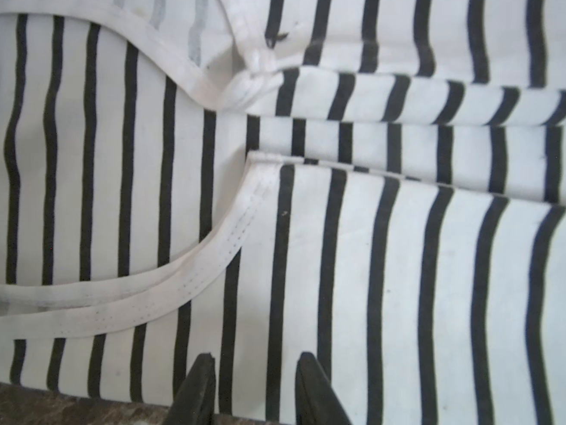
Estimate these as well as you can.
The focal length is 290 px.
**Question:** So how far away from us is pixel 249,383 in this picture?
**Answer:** ~118 millimeters.

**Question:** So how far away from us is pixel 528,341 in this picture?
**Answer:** ~115 millimeters.

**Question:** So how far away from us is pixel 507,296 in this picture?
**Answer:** ~114 millimeters.

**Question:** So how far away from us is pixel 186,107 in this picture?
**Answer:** ~115 millimeters.

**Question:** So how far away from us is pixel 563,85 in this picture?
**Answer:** ~108 millimeters.

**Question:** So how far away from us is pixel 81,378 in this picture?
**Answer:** ~119 millimeters.

